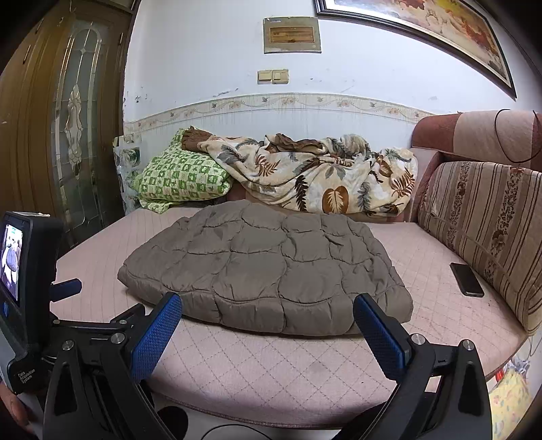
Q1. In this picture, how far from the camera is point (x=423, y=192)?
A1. Around 730 mm.

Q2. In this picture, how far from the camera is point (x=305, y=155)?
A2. Around 872 mm.

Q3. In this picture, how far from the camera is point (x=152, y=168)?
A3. Around 894 mm.

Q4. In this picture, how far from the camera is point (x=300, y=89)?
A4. Around 927 mm.

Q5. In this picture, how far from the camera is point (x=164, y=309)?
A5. Around 89 mm.

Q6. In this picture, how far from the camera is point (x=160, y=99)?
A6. Around 1037 mm.

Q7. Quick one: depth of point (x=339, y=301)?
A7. Around 268 mm.

